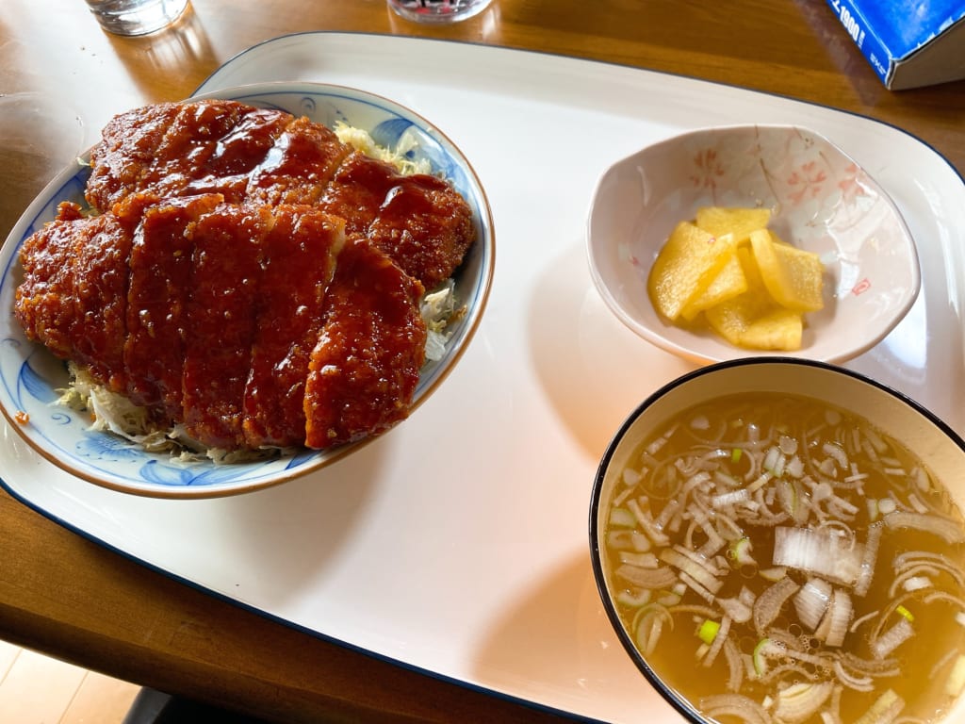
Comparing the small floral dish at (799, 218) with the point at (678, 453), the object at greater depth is the small floral dish at (799, 218).
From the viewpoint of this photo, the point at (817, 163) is 35.4 cm away.
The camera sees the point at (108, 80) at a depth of 45.9 cm.
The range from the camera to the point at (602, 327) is 34.4 cm.
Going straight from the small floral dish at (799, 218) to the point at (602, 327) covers 8.7 cm.
